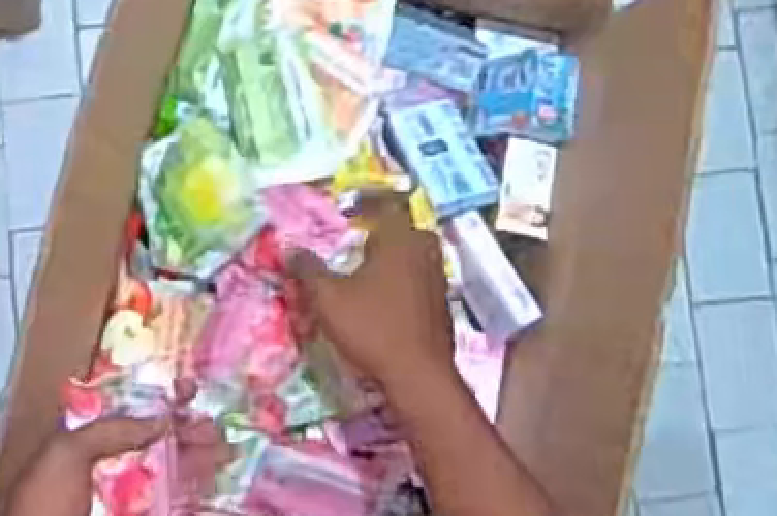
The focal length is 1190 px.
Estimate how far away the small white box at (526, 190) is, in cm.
79.4
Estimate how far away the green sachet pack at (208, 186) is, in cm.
76.2
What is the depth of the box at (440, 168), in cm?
80.2
